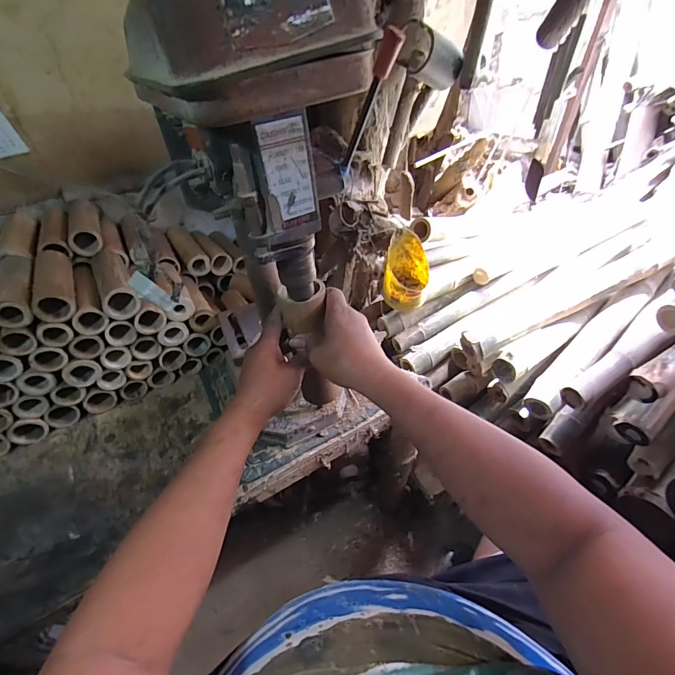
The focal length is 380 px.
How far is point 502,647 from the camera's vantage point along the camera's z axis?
1.091 ft

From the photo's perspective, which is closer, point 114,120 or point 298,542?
point 114,120

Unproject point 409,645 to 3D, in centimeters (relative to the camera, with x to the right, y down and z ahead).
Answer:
(6.2, 26.3, 31.4)

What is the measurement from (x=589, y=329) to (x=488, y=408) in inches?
11.18

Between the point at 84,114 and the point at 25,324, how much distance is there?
17.28 inches

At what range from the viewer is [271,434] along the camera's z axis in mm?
654

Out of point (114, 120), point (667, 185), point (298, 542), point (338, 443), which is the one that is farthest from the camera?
point (667, 185)

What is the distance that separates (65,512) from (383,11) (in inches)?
39.81

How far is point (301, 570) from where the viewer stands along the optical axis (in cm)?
99.2

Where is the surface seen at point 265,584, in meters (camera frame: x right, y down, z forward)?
(-0.186, 0.641, 0.966)

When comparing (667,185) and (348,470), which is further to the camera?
(667,185)

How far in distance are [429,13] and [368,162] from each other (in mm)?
475

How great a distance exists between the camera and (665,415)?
0.573 metres

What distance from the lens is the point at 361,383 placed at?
0.393 meters

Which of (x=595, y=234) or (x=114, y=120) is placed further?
(x=595, y=234)

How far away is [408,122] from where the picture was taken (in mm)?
751

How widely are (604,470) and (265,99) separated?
79.8 centimetres

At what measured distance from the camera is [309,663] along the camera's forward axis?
1.017 feet

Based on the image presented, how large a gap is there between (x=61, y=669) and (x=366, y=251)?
742 millimetres

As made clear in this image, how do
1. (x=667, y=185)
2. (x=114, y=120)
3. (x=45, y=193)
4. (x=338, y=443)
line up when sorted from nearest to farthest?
(x=338, y=443), (x=114, y=120), (x=45, y=193), (x=667, y=185)

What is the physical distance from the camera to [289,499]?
3.429 feet

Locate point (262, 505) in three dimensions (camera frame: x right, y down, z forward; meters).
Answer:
(-0.205, 0.465, 1.032)

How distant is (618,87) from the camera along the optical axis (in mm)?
1693
